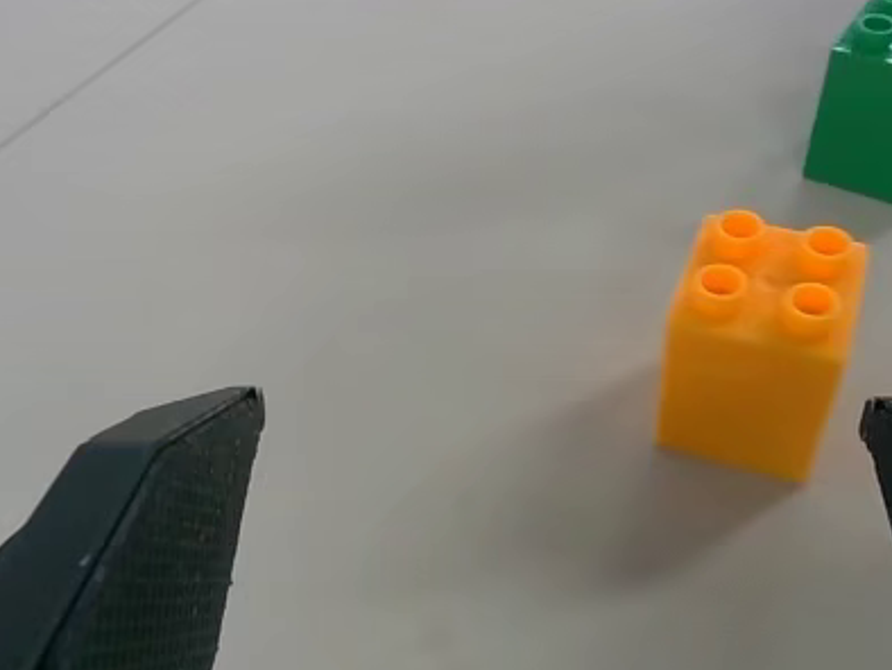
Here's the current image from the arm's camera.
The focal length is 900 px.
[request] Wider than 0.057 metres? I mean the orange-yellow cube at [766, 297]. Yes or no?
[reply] no
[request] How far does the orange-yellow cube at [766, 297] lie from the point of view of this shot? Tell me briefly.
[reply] Roughly 0.156 metres.
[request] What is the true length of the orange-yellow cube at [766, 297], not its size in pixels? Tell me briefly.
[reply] Looks like 0.045 metres.
